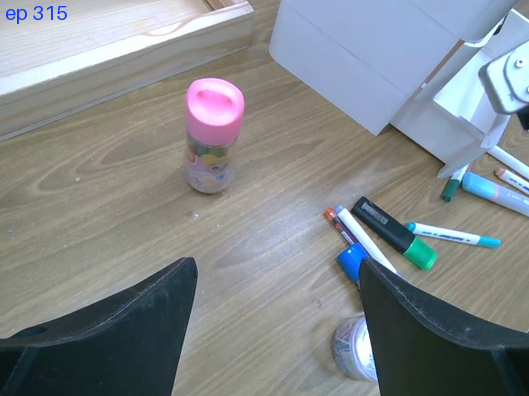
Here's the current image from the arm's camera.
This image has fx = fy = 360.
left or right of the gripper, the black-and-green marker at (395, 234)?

right

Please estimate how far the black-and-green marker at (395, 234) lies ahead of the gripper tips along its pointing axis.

149 millimeters

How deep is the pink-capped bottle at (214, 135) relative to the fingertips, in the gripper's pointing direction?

134 millimeters

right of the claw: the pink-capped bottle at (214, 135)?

no

